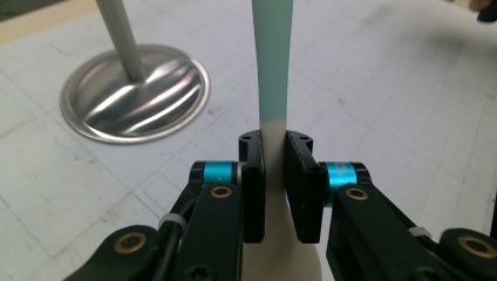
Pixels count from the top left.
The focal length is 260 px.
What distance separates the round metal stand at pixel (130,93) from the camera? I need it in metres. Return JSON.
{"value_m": 0.250}

